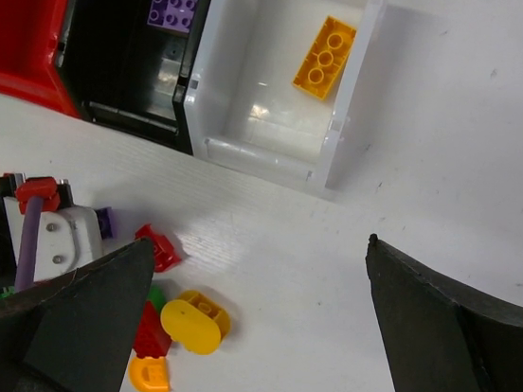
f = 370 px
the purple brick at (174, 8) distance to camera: 34.6 centimetres
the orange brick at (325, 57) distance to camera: 32.1 centimetres
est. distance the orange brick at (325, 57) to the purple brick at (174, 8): 14.8 centimetres
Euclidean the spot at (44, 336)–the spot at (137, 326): 5.5 centimetres
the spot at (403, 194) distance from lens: 32.8 centimetres
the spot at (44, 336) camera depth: 8.1 centimetres
